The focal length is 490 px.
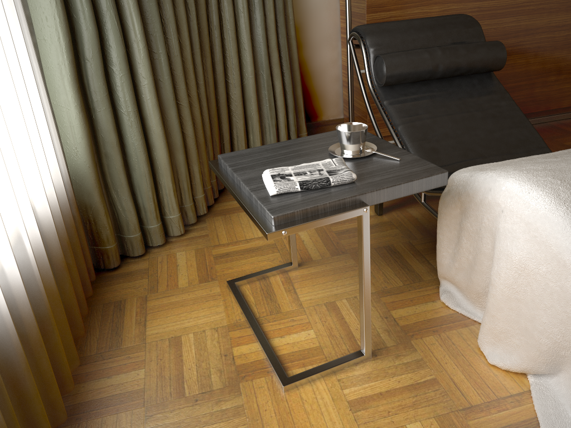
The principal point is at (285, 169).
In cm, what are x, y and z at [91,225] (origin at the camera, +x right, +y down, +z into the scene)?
(-74, 21, 188)

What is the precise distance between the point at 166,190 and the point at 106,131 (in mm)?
368

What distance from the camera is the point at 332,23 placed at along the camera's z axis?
308 centimetres

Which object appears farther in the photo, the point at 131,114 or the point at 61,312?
the point at 131,114

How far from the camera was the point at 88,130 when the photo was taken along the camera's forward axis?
1.76 metres

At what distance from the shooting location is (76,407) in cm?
134

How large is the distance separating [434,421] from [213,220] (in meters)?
1.35

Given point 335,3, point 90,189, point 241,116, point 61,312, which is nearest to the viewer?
point 61,312

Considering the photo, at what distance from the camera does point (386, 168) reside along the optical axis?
1385 millimetres

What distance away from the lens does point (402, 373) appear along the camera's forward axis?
137cm

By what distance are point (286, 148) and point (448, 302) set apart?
0.72m

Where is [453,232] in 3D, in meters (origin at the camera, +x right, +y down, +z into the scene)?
(0.54, 0.20, 1.57)

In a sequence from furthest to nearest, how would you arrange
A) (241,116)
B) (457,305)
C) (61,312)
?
1. (241,116)
2. (457,305)
3. (61,312)

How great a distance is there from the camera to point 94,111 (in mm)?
1795

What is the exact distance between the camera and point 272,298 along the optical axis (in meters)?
1.72

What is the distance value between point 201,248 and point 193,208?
0.23m

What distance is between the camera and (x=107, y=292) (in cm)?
183

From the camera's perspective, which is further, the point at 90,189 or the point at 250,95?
the point at 250,95

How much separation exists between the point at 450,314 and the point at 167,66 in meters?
1.39

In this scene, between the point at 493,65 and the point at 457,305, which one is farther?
the point at 493,65

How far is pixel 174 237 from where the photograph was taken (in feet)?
7.14

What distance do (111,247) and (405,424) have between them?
1.24 metres

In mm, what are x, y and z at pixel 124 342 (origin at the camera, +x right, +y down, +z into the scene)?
(-513, 551, 1570)
